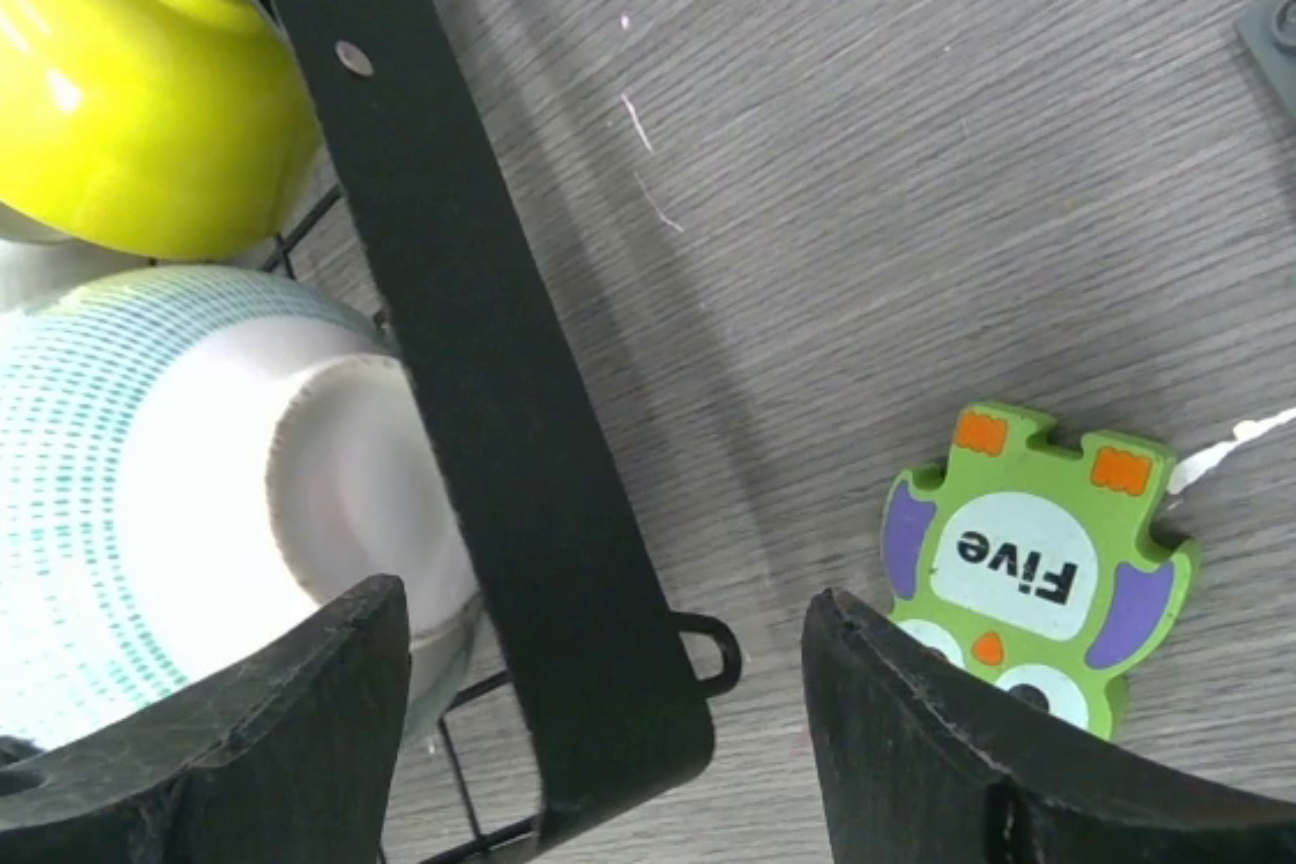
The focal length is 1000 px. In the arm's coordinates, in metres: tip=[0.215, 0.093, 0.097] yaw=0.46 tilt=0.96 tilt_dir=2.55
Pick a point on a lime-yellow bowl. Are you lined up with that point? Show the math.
Lime-yellow bowl: at (61, 47)
Going straight down, the gripper lands at: (845, 541)
Offset right in the picture: about -0.116 m
Offset up in the picture: about 0.099 m
Picture right, in the arm's axes = (cos(yaw), sin(yaw)) = (cos(0.46), sin(0.46)) = (0.896, 0.444)
Picture up, in the arm's axes = (-sin(yaw), cos(yaw)) = (-0.444, 0.896)
Move = offset right * picture right + offset up * picture up = -0.116 * (0.896, 0.444) + 0.099 * (-0.444, 0.896) = (-0.148, 0.037) m
New position = tip + move = (0.215, 0.093) + (-0.148, 0.037) = (0.067, 0.130) m
Distance to move = sqrt((-0.148)^2 + 0.037^2) = 0.153 m
Lined up (within 0.02 m)? 0.153 >= 0.02, so no
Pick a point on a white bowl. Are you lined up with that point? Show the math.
White bowl: at (162, 470)
Going straight down, the gripper lands at: (845, 541)
Offset right in the picture: about -0.058 m
Offset up in the picture: about 0.020 m
Picture right, in the arm's axes = (cos(yaw), sin(yaw)) = (cos(0.46), sin(0.46)) = (0.896, 0.444)
Picture up, in the arm's axes = (-sin(yaw), cos(yaw)) = (-0.444, 0.896)
Move = offset right * picture right + offset up * picture up = -0.058 * (0.896, 0.444) + 0.020 * (-0.444, 0.896) = (-0.061, -0.008) m
New position = tip + move = (0.215, 0.093) + (-0.061, -0.008) = (0.154, 0.085) m
Distance to move = sqrt((-0.061)^2 + (-0.008)^2) = 0.062 m
Lined up (within 0.02 m)? 0.062 >= 0.02, so no
